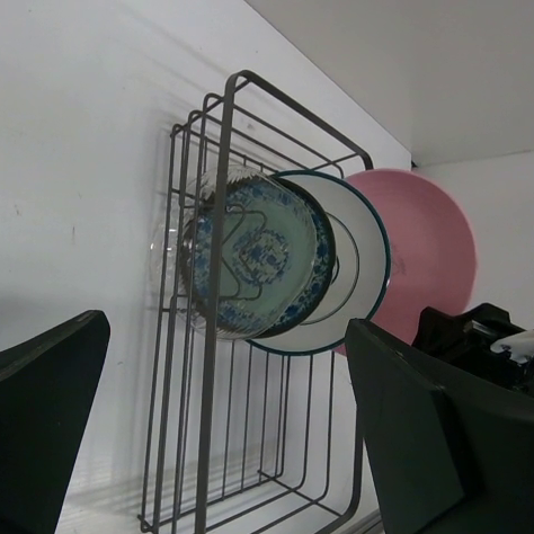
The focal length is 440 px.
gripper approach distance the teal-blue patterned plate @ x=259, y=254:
18.9cm
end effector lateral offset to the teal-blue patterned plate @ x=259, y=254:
Right by 2.0cm
